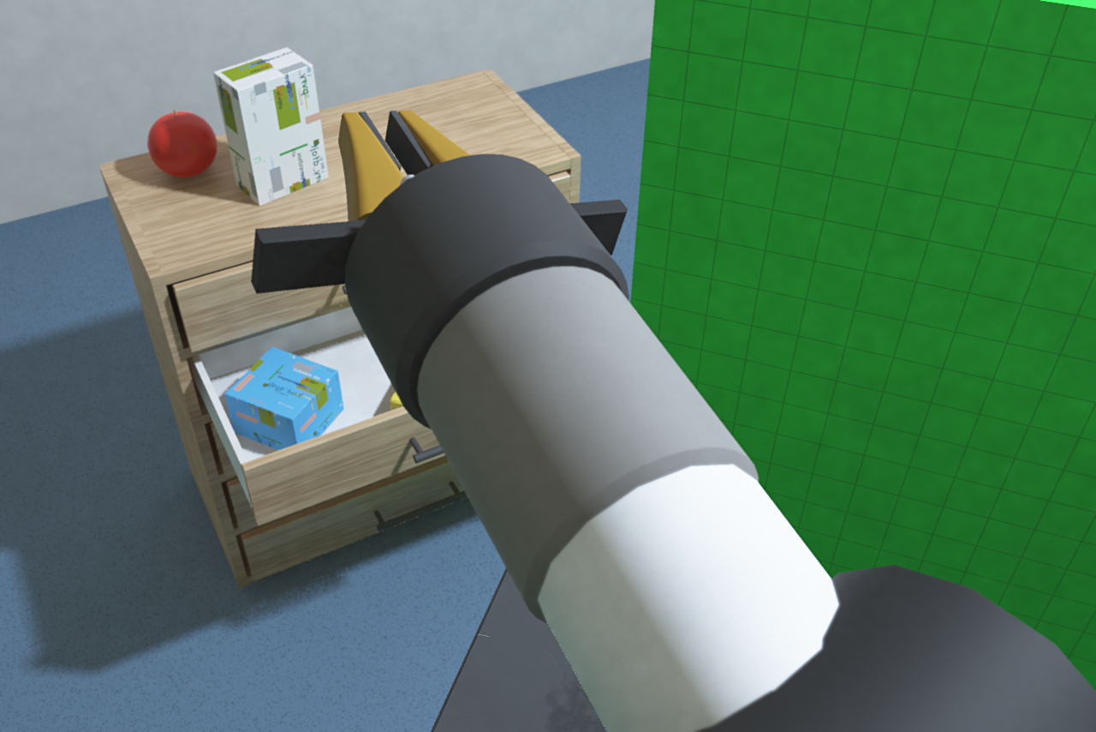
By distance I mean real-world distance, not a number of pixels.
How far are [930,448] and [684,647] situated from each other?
678 millimetres

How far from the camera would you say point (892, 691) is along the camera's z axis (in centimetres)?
18.4

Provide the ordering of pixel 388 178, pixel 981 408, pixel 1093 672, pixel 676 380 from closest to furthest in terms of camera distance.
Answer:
1. pixel 676 380
2. pixel 388 178
3. pixel 981 408
4. pixel 1093 672

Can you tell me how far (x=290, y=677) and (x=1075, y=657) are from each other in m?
1.01

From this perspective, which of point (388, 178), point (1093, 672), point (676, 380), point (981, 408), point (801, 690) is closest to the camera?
point (801, 690)

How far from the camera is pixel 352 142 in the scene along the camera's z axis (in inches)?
12.65

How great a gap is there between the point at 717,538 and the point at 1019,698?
5.8 centimetres

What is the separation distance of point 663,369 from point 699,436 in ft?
0.07

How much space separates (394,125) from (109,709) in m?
1.38

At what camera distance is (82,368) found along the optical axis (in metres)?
1.98

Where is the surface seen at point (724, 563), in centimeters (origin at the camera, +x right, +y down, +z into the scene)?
(3.3, 3.7, 20.8)

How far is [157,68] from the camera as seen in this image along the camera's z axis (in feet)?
7.40

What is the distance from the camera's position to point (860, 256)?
0.74m

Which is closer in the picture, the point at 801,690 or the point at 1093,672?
the point at 801,690

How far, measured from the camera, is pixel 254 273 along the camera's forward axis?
0.934 feet

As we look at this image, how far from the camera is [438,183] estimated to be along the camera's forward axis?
0.904ft

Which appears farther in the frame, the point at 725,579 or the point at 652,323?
the point at 652,323

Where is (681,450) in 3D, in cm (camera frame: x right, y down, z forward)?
(2.7, 1.7, 22.4)

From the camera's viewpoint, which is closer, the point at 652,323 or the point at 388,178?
the point at 388,178

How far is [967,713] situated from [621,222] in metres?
0.18

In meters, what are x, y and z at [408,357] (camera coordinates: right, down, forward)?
(-0.033, -0.002, 0.265)

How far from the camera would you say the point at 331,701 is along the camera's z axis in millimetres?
1504

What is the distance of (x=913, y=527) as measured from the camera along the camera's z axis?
88.5cm
